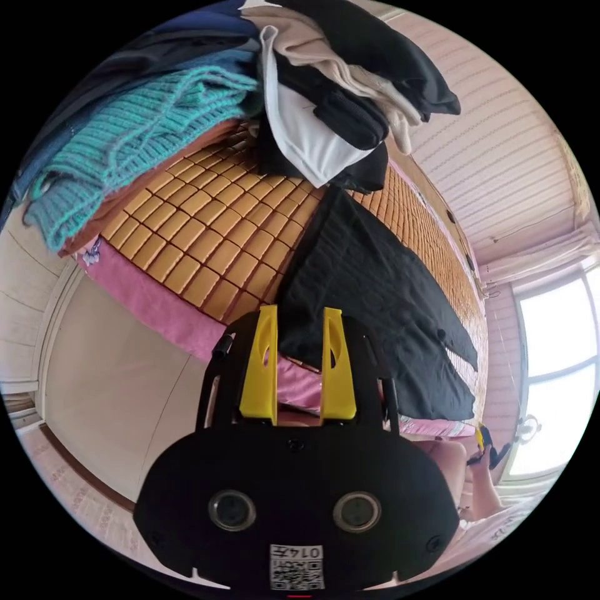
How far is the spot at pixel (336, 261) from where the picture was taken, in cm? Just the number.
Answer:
26.0
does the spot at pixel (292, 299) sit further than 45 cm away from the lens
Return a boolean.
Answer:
False
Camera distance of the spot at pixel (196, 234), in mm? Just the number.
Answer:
176
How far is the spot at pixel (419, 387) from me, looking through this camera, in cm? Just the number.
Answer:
29.0
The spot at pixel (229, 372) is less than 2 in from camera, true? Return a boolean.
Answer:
False
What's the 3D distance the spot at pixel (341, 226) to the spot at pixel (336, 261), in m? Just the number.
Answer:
0.077
